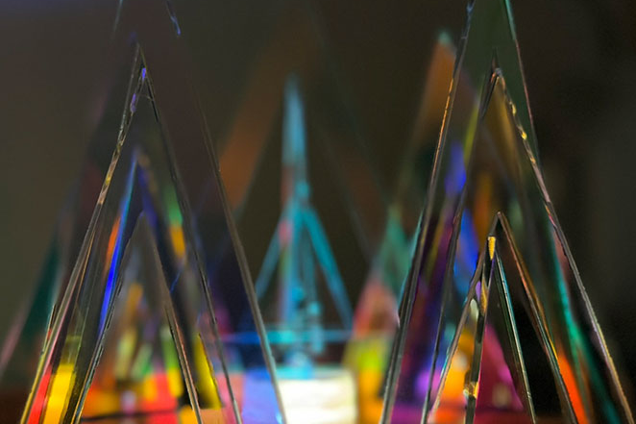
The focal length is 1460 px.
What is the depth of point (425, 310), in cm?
32.5
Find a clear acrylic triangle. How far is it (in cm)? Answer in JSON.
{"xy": [200, 328], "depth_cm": 34.0}
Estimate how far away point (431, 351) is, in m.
0.335
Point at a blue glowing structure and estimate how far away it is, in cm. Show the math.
Location: (300, 255)
Endpoints: (290, 77), (308, 368)
Size in pixels = sqrt((308 - 290)^2 + (368 - 77)^2) = 292 px
Physical size ≈ 10.1 cm
Depth = focal length * physical size / size in pixels = 1460 * 10.1 / 292 = 50.5 cm
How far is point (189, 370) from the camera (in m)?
0.349
